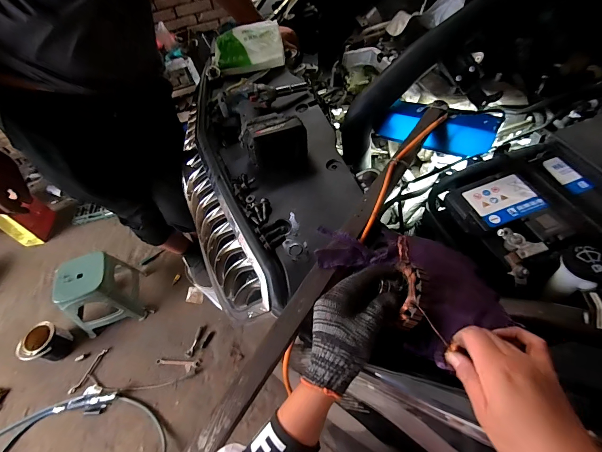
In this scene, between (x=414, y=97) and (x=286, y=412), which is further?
(x=414, y=97)

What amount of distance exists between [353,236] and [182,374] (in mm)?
1370

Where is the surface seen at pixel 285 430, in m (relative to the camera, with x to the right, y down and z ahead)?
(-0.016, 0.211, 0.330)

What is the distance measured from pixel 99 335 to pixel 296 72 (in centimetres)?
162.5

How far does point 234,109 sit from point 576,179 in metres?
0.640

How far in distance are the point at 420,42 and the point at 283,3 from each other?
672mm

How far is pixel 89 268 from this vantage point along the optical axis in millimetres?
1551

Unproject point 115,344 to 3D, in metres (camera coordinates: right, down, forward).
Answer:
(-0.950, 0.606, 1.637)

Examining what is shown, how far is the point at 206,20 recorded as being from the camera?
85.05 inches

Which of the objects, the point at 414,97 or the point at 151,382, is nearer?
the point at 414,97

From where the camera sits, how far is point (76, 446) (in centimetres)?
136.3

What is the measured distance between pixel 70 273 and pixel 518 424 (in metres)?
1.805

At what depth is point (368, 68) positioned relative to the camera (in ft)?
3.318

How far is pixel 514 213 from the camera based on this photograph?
47.7cm

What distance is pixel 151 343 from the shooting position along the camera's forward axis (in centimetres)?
162.3

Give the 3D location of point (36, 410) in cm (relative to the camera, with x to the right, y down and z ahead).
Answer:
(-121.2, 84.3, 147.0)

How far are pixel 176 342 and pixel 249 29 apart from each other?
143.3 centimetres

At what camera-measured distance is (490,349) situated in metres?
0.277

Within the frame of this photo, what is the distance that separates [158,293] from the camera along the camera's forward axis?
5.884ft

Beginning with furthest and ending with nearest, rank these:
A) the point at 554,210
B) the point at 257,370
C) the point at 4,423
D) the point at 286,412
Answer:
the point at 4,423 > the point at 554,210 > the point at 257,370 > the point at 286,412

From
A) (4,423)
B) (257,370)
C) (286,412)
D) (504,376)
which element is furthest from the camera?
(4,423)

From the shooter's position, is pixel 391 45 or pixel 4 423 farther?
pixel 4 423

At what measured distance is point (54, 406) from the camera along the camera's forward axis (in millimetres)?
1478
